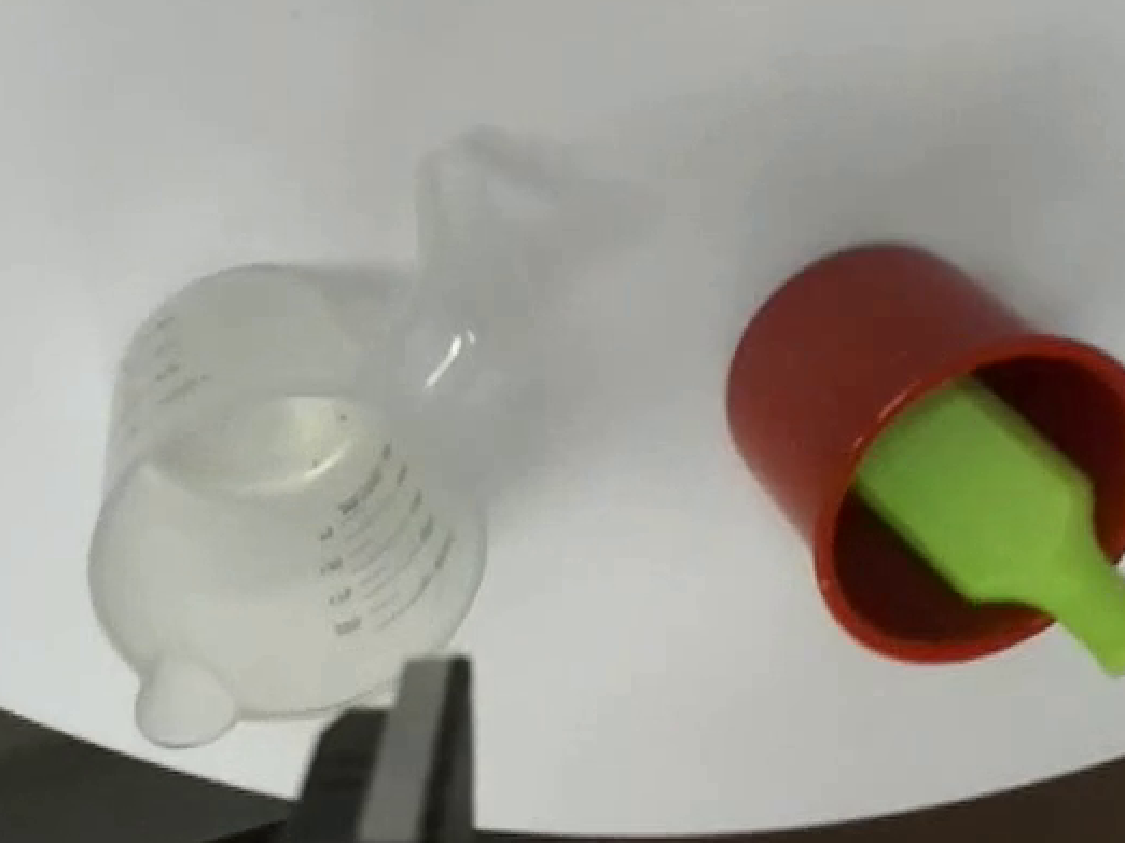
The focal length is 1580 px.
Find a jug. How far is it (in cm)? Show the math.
Location: (285, 544)
Opposite edges: (113, 413), (475, 458)
Apparent size = √((475 - 113)² + (458 - 413)²) = 365 px
True size ≈ 9.7 cm
Depth = focal length × true size / apparent size = 1580 × 9.7 / 365 = 42.0 cm
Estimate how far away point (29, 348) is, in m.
0.382
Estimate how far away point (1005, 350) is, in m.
0.355
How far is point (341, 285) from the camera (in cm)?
39.5
